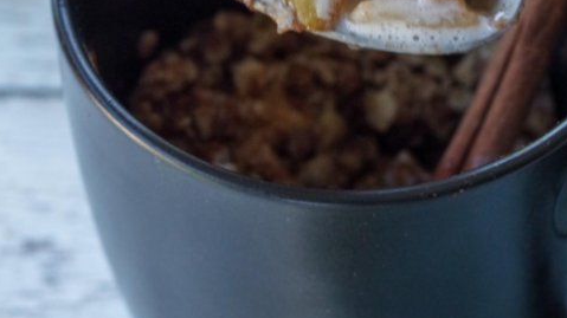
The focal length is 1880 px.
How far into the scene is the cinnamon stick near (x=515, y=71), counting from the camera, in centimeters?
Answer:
28.0
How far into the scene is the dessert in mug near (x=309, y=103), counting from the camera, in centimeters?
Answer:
29.5
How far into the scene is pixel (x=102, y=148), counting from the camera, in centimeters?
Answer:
24.0
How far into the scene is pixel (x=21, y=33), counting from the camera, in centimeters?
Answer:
33.3
